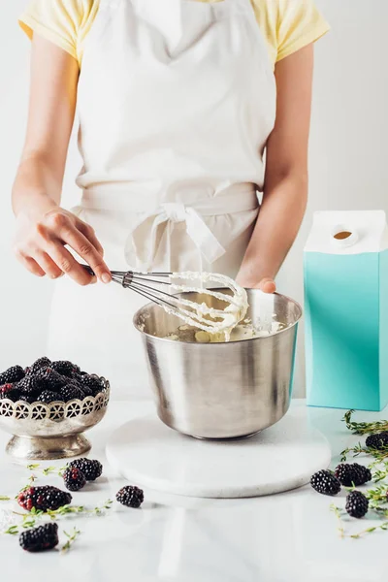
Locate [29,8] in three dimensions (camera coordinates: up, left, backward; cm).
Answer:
(70, 41, -181)

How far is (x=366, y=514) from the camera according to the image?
3.32 feet

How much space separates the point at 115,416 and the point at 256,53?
37.8 inches

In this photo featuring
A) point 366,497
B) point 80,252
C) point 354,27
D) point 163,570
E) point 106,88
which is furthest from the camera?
point 354,27

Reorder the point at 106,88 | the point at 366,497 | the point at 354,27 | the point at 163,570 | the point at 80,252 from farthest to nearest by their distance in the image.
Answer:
the point at 354,27 → the point at 106,88 → the point at 80,252 → the point at 366,497 → the point at 163,570

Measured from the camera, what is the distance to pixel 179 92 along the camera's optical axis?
175 cm

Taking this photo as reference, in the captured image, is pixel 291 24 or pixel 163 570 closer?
pixel 163 570

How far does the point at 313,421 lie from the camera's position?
1392mm

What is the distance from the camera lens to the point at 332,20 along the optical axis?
2.52 meters

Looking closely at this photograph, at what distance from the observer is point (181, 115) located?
5.73 ft

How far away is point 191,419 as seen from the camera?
3.93ft

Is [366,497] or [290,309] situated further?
[290,309]

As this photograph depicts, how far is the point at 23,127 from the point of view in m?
2.64

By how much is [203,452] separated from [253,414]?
10cm

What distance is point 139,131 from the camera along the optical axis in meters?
1.75

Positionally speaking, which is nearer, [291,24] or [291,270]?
[291,24]

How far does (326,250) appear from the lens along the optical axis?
1.41 metres

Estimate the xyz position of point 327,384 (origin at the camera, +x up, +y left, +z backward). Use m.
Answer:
(-0.19, -0.27, -1.45)

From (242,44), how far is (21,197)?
668 millimetres

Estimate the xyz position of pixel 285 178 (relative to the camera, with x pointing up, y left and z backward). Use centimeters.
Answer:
(29, -23, -187)

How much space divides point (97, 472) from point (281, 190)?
972 millimetres

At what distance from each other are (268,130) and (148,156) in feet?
1.06

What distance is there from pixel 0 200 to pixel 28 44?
573 millimetres
